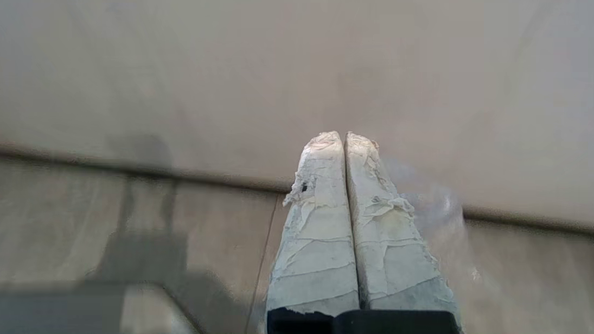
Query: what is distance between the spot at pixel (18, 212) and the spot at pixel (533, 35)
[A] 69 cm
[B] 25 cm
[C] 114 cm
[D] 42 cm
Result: C
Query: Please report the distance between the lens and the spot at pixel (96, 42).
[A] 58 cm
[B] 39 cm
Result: A
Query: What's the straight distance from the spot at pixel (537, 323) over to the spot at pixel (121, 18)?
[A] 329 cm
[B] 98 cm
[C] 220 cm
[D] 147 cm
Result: B
